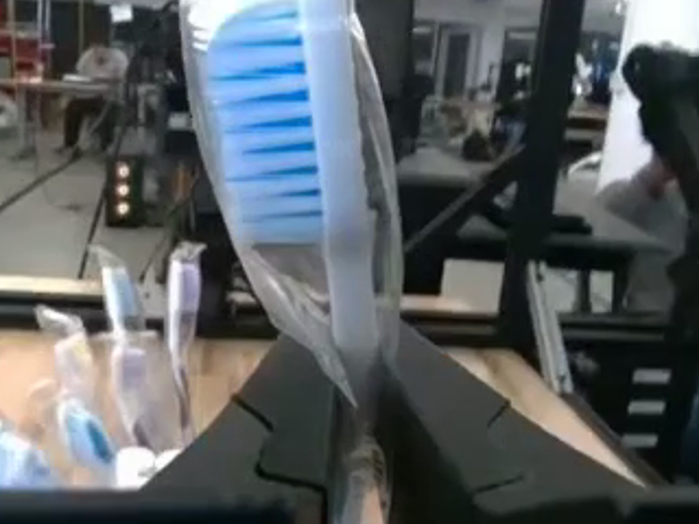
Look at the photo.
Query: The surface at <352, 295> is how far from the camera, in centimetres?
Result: 8.8 cm.
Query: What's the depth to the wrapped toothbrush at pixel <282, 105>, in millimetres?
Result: 85 mm.
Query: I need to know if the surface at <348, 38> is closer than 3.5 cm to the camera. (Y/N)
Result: N.
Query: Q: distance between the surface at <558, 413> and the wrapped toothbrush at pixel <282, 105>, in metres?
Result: 0.599 m.
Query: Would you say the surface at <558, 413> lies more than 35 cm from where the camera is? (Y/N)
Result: Y.
